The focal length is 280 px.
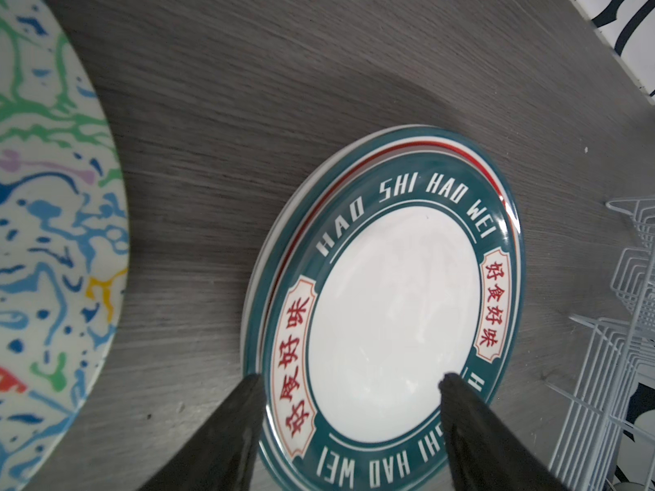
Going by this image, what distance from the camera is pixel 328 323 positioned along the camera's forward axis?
0.14m

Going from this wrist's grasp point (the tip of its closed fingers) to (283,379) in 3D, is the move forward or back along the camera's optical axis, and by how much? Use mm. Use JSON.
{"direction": "forward", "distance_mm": 27}

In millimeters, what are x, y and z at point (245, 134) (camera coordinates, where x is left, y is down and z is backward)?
(38, -49, -131)

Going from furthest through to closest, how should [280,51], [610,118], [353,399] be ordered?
[610,118]
[353,399]
[280,51]

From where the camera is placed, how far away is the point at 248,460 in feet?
0.29

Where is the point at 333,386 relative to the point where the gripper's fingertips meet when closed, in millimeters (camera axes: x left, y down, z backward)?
(3, 24, -55)

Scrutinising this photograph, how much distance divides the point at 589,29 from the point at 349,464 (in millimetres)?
421

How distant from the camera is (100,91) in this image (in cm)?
10.7

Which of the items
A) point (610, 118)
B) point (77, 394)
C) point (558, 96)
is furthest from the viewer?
point (610, 118)

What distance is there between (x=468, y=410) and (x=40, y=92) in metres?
0.16

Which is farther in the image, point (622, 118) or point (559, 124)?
point (622, 118)

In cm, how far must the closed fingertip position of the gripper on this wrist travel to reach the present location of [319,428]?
6.0

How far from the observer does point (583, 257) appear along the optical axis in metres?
0.32

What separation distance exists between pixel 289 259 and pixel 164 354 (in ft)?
0.24

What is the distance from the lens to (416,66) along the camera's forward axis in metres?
0.17

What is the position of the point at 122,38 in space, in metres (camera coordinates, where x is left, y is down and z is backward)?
(0.076, -0.073, -0.107)

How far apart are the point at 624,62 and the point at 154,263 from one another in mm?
585

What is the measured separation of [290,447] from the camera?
12.7 centimetres

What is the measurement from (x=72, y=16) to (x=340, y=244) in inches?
4.88

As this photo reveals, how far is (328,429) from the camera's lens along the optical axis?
5.71 inches

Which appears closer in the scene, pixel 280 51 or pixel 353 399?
pixel 280 51

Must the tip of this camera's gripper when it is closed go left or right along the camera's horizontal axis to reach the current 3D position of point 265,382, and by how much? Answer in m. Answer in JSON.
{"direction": "left", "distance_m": 0.031}

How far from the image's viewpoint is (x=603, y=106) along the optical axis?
0.949 feet

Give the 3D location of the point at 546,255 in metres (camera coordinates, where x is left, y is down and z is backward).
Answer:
(-0.234, 0.010, -0.275)

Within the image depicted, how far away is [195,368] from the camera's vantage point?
5.43 inches

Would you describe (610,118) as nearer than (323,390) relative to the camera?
No

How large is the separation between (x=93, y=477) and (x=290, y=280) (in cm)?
11.5
